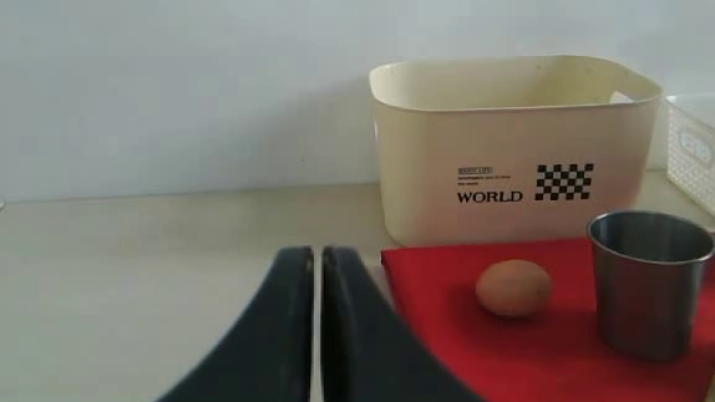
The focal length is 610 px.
Going by the picture from the wrist, should the gripper shift up or shift down to point at the red cloth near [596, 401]? Format: JSON
=> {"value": "down"}
Relative to my gripper, is the red cloth on the left or the right? Format: JSON
=> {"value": "right"}
If the gripper moves 9in in the direction it points, is it still short of the red cloth, or not? Format: JSON
=> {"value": false}
